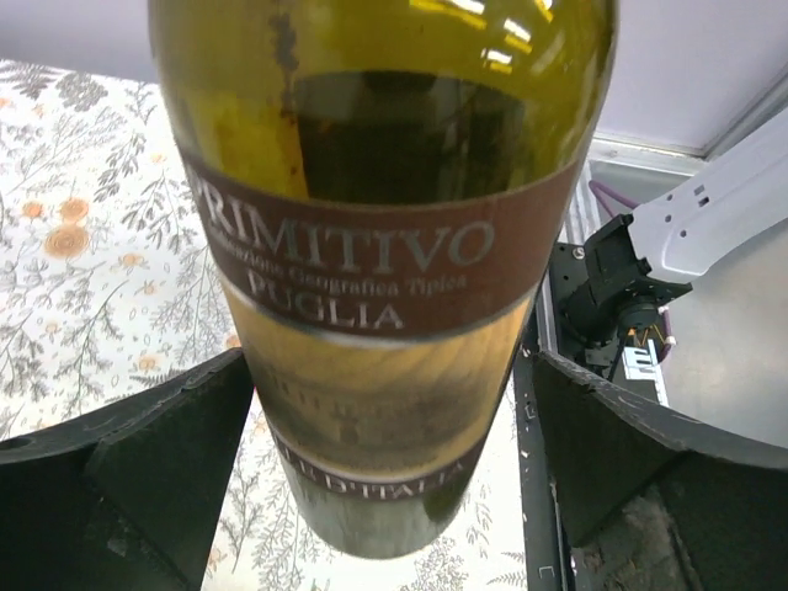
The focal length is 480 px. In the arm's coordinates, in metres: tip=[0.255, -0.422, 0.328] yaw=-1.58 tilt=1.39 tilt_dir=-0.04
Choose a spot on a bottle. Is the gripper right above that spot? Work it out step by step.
Bottle: at (384, 150)
Where the gripper would land: (389, 362)
Offset right in the picture ≈ -0.015 m
Offset up in the picture ≈ -0.016 m (measured in the arm's xy plane; from this camera angle, the point appears above the landing spot)
Picture right, in the arm's axes = (cos(yaw), sin(yaw)) = (cos(-1.58), sin(-1.58)) = (-0.009, -1.000)
Picture up, in the arm's axes = (-sin(yaw), cos(yaw)) = (1.000, -0.009)
Move = offset right * picture right + offset up * picture up = -0.015 * (-0.009, -1.000) + (-0.016) * (1.000, -0.009) = (-0.016, 0.015) m
New position = tip + move = (0.255, -0.422) + (-0.016, 0.015) = (0.239, -0.407) m
Length of the move = sqrt((-0.016)^2 + 0.015^2) = 0.022 m
Lined up (within 0.02 m)? 0.022 >= 0.02, so no
